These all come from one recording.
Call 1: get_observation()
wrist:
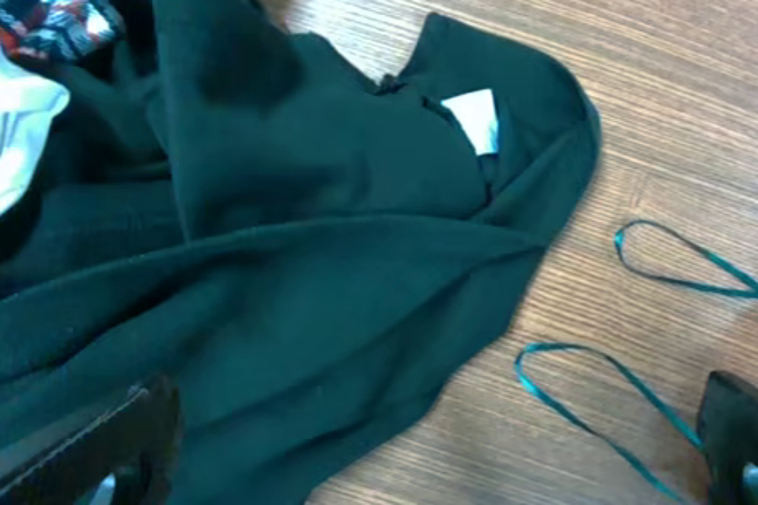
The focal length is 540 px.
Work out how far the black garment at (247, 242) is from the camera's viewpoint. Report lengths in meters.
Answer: ~0.170 metres
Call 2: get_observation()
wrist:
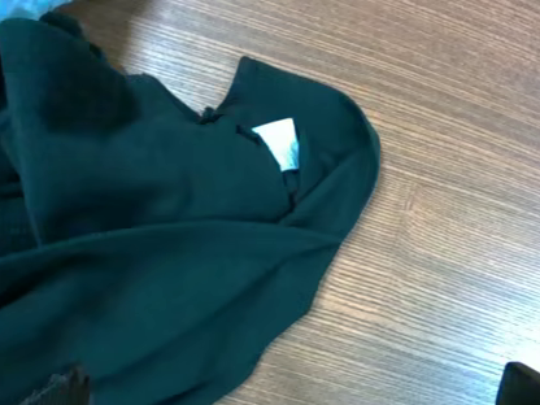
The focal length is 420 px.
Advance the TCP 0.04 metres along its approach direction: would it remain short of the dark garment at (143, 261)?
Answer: yes
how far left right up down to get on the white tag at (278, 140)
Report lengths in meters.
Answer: 0.010 metres to the left; 0.017 metres up
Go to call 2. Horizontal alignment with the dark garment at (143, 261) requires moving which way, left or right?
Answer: left
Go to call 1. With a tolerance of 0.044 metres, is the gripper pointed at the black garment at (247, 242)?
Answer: no
